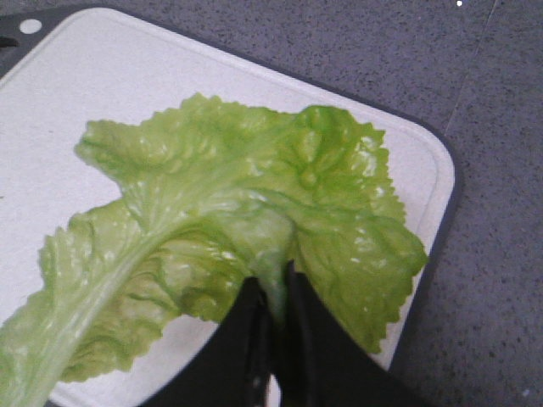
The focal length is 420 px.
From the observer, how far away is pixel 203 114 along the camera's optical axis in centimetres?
16.6

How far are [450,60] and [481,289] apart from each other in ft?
0.555

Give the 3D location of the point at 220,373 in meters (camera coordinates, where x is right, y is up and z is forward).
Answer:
(-0.008, -0.030, 0.070)

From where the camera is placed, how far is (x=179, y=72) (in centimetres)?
29.0

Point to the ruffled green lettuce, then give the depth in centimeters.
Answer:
(247,212), 13.2 centimeters

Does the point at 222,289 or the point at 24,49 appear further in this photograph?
the point at 24,49

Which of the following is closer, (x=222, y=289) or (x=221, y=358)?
(x=221, y=358)

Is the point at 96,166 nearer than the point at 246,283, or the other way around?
the point at 246,283

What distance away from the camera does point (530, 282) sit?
0.228 meters

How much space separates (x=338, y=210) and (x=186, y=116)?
70 mm

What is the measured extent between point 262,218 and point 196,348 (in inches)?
4.28

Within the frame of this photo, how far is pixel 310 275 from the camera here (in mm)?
129

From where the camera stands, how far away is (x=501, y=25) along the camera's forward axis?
0.324m

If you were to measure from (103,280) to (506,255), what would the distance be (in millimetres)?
213

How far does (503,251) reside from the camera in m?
0.237

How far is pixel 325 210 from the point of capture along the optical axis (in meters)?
0.142

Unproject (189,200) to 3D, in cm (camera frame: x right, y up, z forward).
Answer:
(-2.6, -0.2, 13.9)

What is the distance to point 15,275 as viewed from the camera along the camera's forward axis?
22.3 cm
